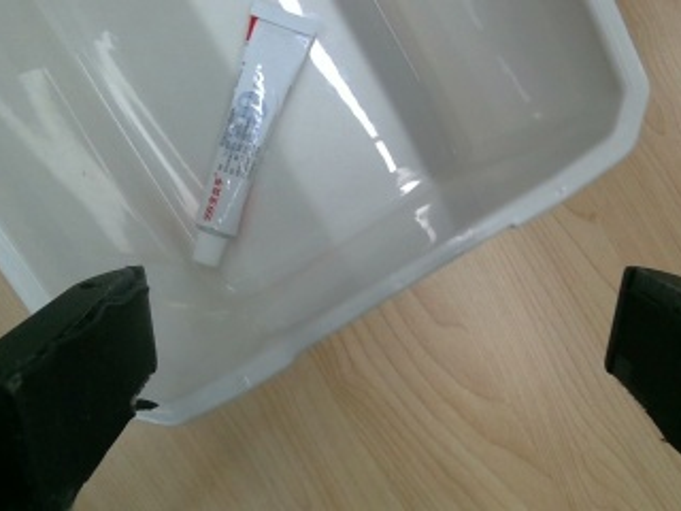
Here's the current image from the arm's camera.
- viewer distance to the tube near (243, 133): 9.6 inches
- camera-to-point at (618, 41) distance: 9.8 inches
- lens-to-point at (239, 245) distance: 9.8 inches
